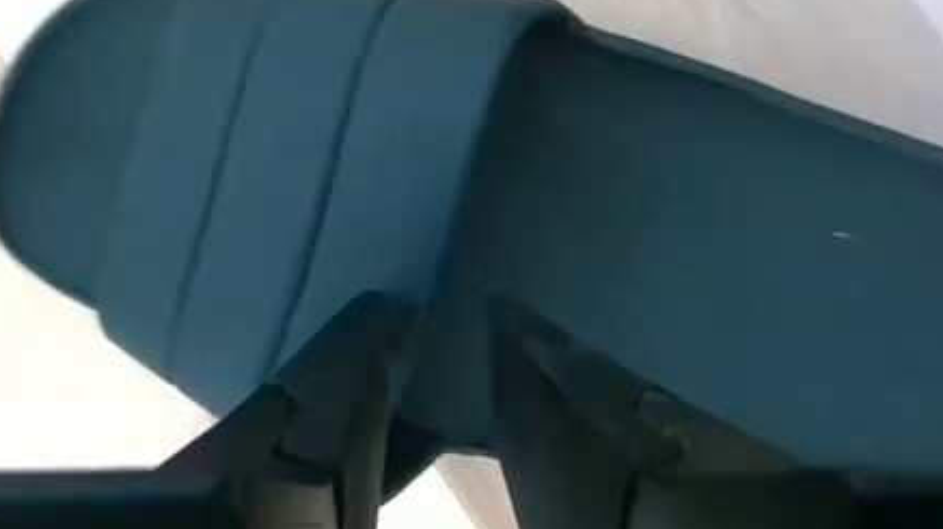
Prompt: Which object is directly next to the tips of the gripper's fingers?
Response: A dark blue slide sandal

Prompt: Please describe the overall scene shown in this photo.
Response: A dark blue-teal slide sandal with a wide, grooved strap fills much of the view. Two dark gripper fingers extend from the bottom edge toward it. The background is pale, with white and beige areas.

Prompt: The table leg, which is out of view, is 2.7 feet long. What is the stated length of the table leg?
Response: 2.7 feet

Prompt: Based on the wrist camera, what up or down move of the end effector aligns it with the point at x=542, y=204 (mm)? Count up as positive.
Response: 6

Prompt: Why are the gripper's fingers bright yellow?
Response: The gripper's fingers are dark, not bright yellow.

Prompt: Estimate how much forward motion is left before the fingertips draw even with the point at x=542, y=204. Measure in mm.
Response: 42

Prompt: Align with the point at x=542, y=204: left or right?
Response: right

